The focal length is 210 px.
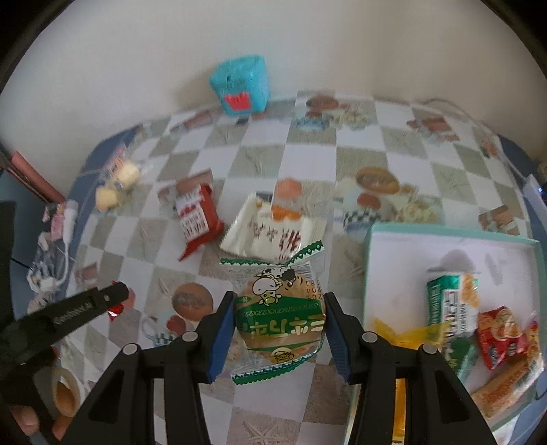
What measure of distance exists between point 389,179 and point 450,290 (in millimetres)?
142

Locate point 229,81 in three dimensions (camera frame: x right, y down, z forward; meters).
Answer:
(-0.070, -0.231, 0.235)

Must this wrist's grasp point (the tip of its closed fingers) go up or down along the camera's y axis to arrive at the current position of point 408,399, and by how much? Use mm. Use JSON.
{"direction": "down", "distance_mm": 25}

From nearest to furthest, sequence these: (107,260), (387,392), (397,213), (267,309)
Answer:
(387,392), (267,309), (397,213), (107,260)

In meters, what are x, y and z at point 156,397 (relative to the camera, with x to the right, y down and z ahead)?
(-0.138, 0.177, 0.159)

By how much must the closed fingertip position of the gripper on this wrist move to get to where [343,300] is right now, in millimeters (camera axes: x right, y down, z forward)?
(58, 15, 46)

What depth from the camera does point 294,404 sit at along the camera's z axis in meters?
0.14

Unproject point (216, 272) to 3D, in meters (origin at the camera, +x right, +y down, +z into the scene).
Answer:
(-0.062, 0.032, 0.207)

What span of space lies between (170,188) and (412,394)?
1.073 ft

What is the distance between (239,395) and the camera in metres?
0.15

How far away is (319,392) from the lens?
0.15 meters

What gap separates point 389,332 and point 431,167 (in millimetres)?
215

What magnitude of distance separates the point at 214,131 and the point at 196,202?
167 mm

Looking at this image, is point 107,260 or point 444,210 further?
point 107,260

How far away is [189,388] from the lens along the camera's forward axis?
4.9 cm

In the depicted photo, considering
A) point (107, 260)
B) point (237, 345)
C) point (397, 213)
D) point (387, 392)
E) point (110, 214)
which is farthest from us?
point (110, 214)

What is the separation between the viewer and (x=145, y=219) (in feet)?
0.84

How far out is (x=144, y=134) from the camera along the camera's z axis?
0.36 metres

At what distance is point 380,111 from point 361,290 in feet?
0.91

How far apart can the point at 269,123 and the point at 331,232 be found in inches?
7.87

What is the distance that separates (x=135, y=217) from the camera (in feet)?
0.86

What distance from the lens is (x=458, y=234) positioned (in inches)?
6.00

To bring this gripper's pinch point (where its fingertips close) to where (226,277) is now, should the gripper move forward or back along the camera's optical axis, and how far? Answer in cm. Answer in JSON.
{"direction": "forward", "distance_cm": 7.3}

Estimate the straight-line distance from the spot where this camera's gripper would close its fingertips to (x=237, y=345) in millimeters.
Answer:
84

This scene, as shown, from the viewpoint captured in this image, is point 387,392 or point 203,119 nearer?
point 387,392

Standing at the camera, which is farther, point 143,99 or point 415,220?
point 143,99

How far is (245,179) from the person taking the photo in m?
0.25
